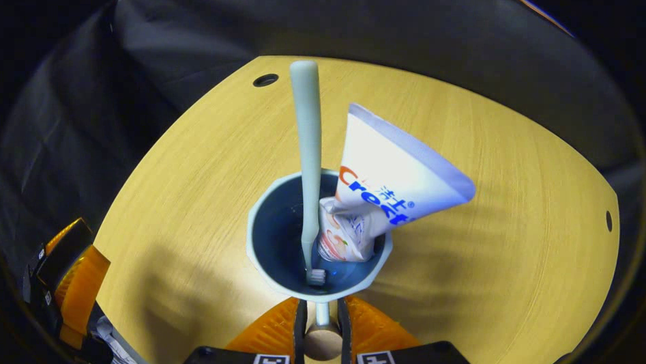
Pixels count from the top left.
1. Can you tell how far the toothpaste at pixel 391,183 is from the camera?
2.6 in
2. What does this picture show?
It shows a wrist-camera view of a gripper at a blue cup with a toothbrush and a tube of toothpaste in it, over a wooden table.
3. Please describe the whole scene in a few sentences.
A blue cup holding a light blue toothbrush and a white Crest tube is held above a pale wooden table. Orange and black gripper fingers reach in from the bottom of the view, with another orange and black gripper at the lower left. Dark fabric surrounds the table.
4. Which lies at the greater depth: the point at pixel 323,345 or the point at 336,144?
The point at 336,144
5. How distant is the point at pixel 323,345 from the point at 153,235?
11.7 in
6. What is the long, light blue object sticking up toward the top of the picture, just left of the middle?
It is a toothbrush, with its bristles pointing down into the cup.
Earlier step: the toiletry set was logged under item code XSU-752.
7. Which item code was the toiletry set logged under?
The toiletry set was logged under item code XSU-752.
8. How far is the toothpaste at pixel 391,183 from the point at 264,303?
7.8 in
